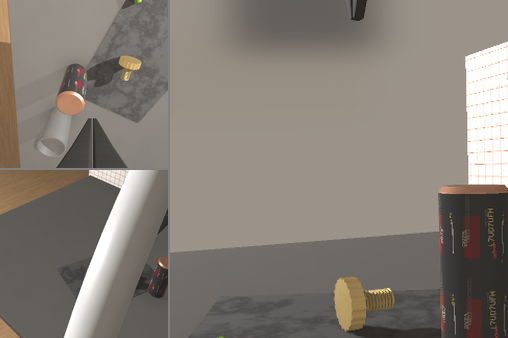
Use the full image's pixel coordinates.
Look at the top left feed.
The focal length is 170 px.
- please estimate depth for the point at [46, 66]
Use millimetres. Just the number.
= 411
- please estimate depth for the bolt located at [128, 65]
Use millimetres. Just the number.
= 348
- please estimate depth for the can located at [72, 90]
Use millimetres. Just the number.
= 289
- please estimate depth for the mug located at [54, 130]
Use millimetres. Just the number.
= 386
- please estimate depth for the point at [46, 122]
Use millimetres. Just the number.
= 418
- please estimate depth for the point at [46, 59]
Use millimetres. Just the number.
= 403
